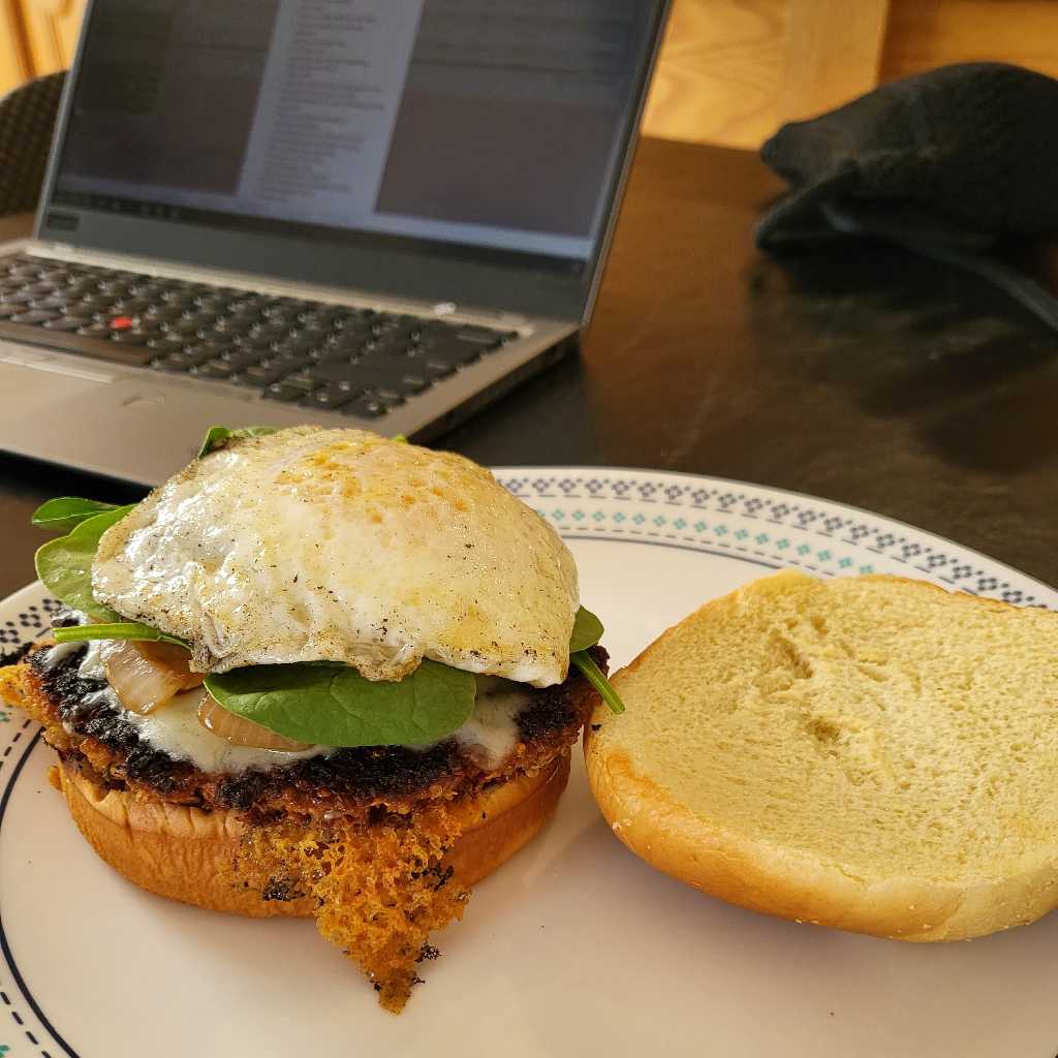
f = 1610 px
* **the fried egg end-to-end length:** 98 mm.
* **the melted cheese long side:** 98 mm.
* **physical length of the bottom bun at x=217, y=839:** 97 mm.
